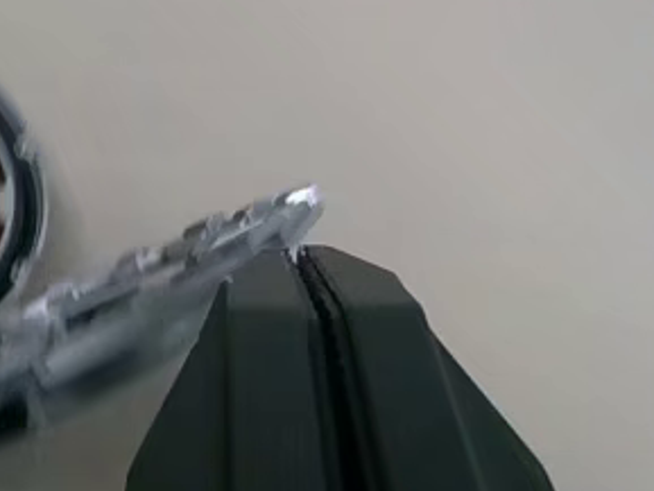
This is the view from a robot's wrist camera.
Query: Report the depth value at the spot at pixel (241, 369). No need to be exact. Spell it out.
Result: seven centimetres
Query: At what distance from the camera does the spot at pixel (385, 306) appear? No need to be exact. Spell it out.
Result: eight centimetres
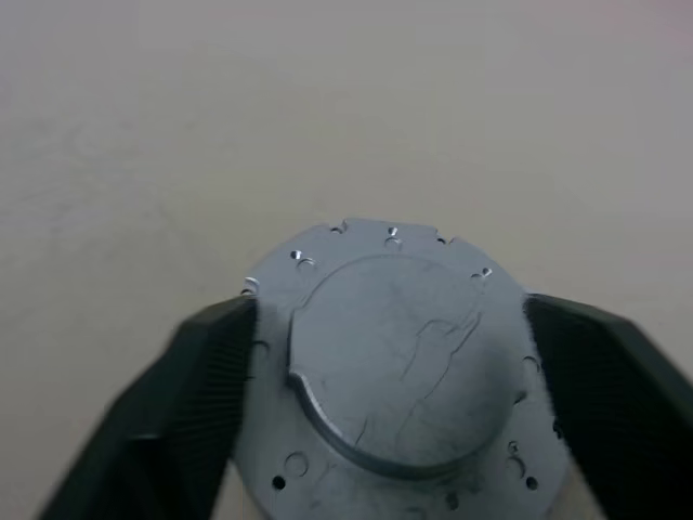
Query: Report the depth value at the spot at pixel (101, 177). No need to be exact. Spell it out.
Result: seventeen centimetres
Query: At what distance from the camera does the spot at pixel (463, 373) appear? No need to be exact. Spell it out.
Result: nine centimetres
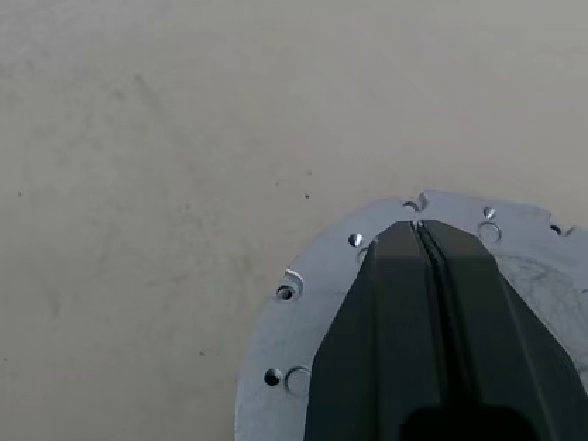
Query: Report the depth value at the spot at pixel (20, 37). No need to be exact. Spell it out.
Result: seventeen centimetres
Query: At what distance from the camera does the spot at pixel (282, 374) appear? No need to be exact. Spell it out.
Result: ten centimetres
